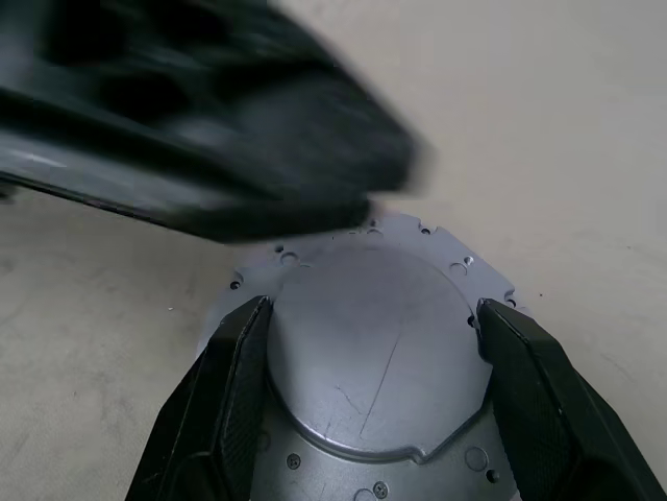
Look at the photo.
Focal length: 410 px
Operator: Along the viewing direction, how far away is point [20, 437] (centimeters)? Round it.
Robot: 10
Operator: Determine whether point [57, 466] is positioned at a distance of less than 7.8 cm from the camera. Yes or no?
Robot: no
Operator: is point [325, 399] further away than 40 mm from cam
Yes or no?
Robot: yes
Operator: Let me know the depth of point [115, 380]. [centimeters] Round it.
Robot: 11
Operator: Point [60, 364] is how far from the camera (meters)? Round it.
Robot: 0.11
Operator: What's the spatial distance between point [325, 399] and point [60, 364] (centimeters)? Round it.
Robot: 8
